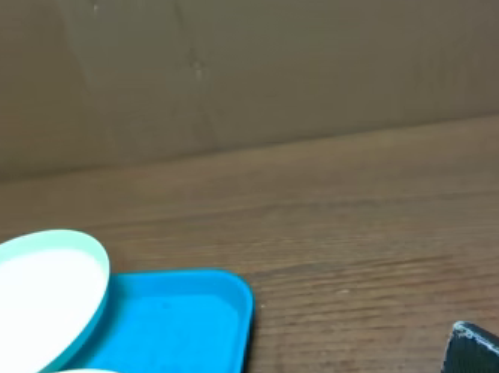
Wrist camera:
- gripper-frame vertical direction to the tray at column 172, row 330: down
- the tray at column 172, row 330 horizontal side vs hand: left
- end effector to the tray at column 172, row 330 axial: 212 millimeters
